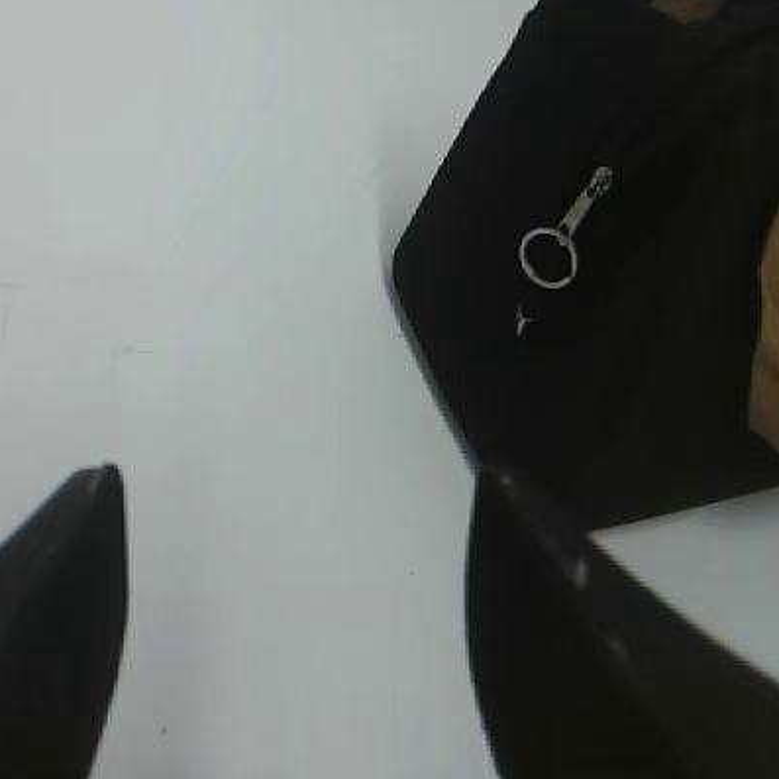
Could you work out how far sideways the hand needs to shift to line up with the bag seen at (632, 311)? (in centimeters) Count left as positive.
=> -11.4
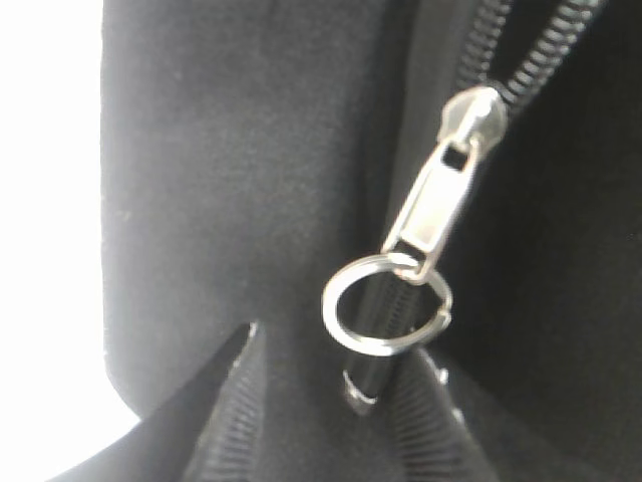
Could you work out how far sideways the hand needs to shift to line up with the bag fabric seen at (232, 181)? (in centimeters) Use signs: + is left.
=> 2.4
